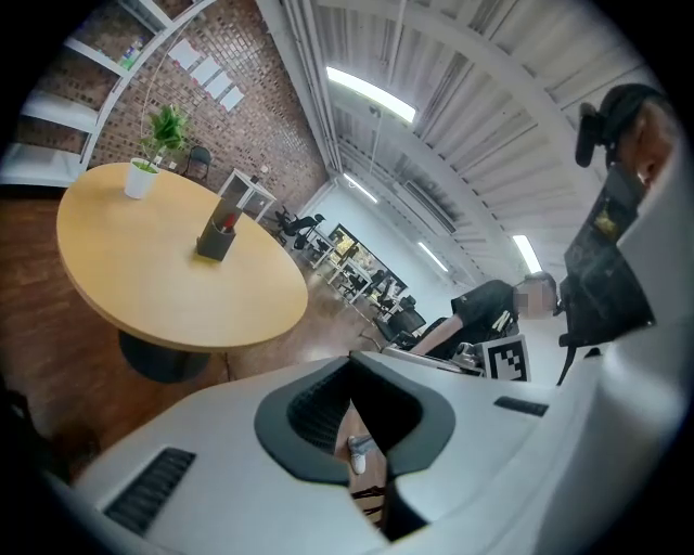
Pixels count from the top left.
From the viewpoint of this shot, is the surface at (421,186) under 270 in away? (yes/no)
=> Yes.
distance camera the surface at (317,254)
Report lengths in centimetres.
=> Roughly 442.2 cm.
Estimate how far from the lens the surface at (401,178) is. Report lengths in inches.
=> Roughly 122.5 in.
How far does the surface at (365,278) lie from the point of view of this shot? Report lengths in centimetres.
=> Roughly 377.7 cm.
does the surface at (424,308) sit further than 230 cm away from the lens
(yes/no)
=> Yes.
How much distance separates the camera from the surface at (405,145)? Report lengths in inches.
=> Roughly 75.3 in.
